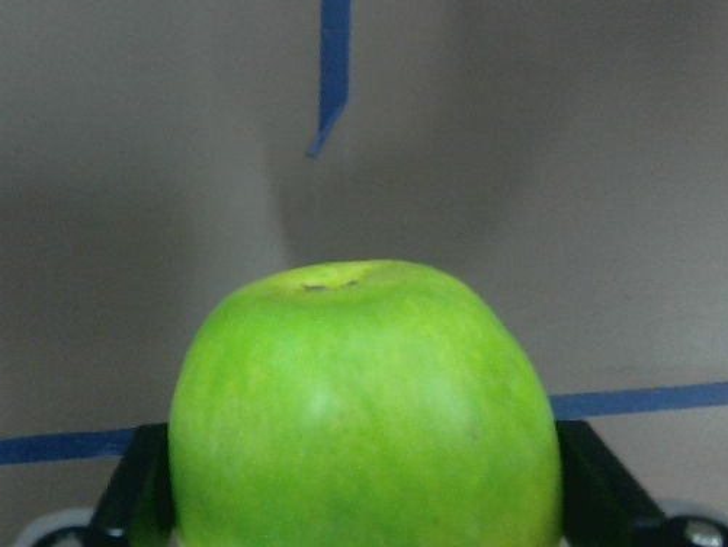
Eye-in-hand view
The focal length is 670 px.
How far apart are the fingertips and the green apple? Answer: ~0.7 in
